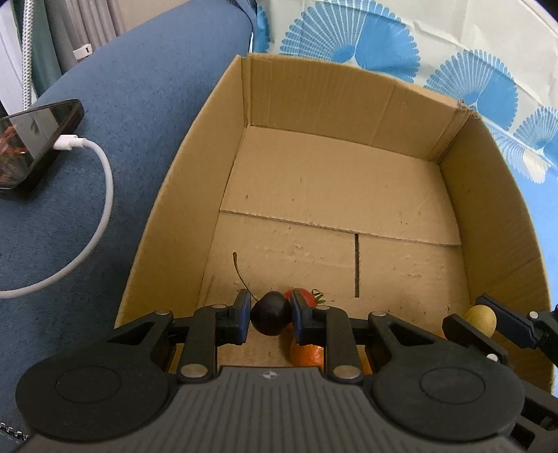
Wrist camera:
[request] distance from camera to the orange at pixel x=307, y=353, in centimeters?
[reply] 15.6 cm
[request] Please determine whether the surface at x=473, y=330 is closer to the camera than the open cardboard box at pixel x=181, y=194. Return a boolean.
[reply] true
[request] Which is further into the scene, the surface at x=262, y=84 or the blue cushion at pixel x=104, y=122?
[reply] the surface at x=262, y=84
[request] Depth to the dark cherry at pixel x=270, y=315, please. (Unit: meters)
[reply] 0.134 m
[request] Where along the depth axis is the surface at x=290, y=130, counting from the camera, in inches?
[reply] 11.9 in
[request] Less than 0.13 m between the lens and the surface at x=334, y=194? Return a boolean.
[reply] false
